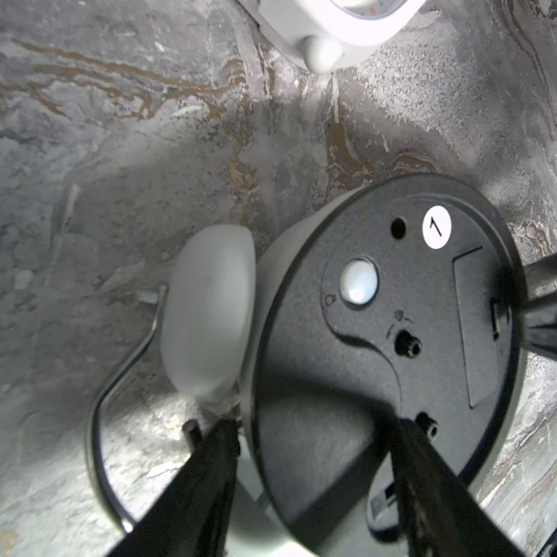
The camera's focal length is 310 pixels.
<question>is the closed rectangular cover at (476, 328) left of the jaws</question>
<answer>No</answer>
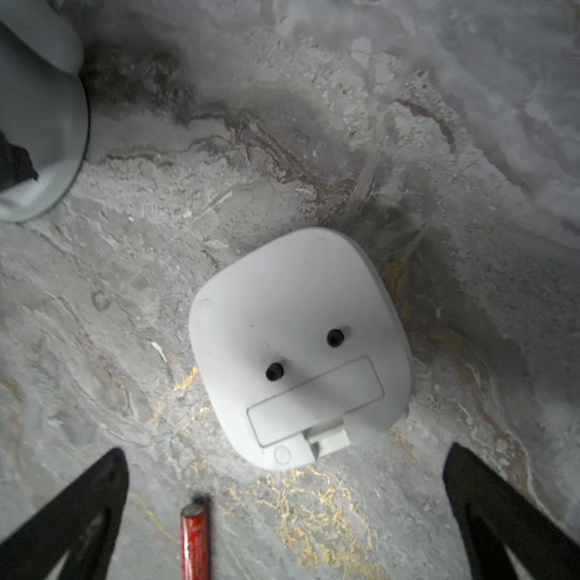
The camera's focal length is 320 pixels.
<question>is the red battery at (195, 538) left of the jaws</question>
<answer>Yes</answer>
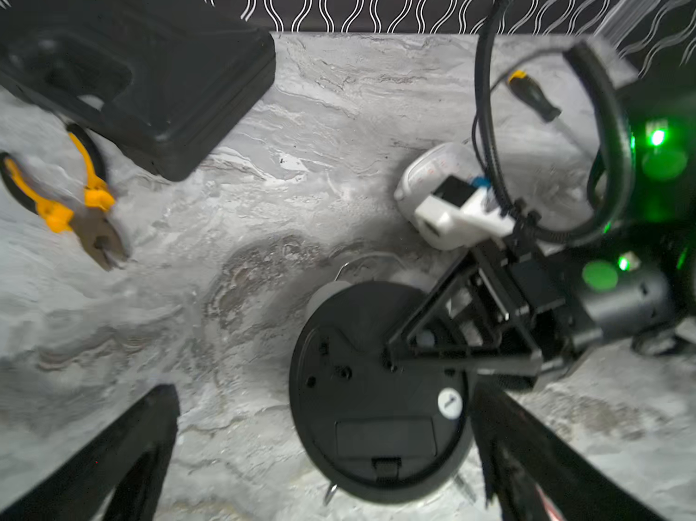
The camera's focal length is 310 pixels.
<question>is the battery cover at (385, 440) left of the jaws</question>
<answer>No</answer>
